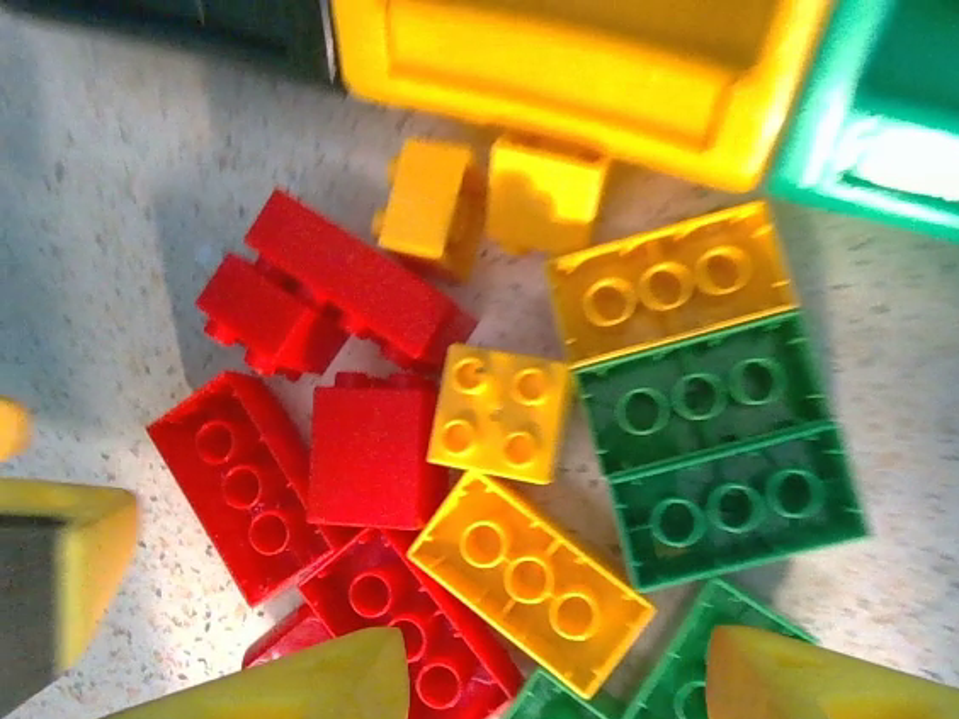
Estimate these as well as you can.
- longest side of the yellow brick near (527, 582): 6.4 cm
- width of the yellow brick near (527, 582): 3.2 cm
- depth at the yellow brick near (527, 582): 18.7 cm
